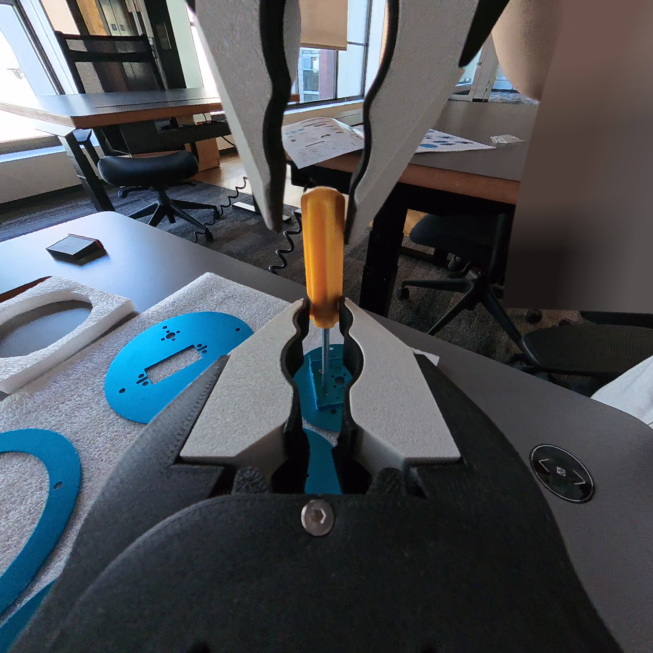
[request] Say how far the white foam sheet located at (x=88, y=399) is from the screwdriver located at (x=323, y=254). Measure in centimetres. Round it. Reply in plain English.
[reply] ~22 centimetres
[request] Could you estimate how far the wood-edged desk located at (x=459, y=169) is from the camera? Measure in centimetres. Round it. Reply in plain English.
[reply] 44 centimetres or so.
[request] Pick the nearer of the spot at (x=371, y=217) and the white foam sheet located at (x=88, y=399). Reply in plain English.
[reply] Going with the spot at (x=371, y=217).
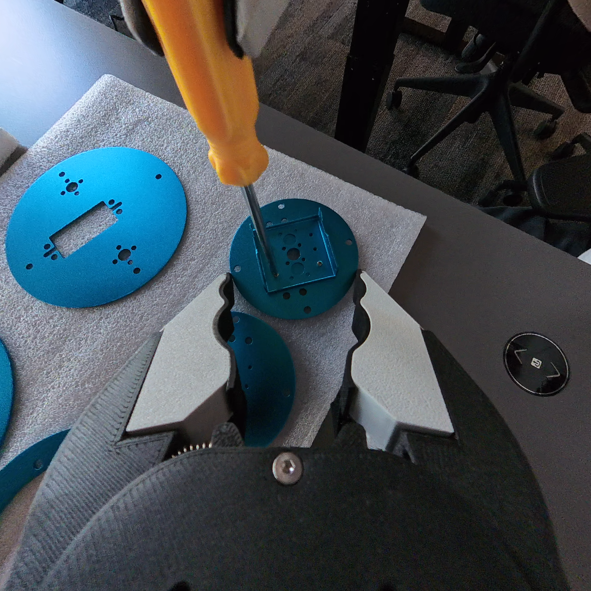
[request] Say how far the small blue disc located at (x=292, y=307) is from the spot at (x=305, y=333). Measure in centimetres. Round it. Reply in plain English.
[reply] ~2 centimetres
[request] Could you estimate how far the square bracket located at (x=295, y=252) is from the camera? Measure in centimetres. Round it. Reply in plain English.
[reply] 16 centimetres or so.
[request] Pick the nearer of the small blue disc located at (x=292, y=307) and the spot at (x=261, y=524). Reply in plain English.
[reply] Going with the spot at (x=261, y=524).
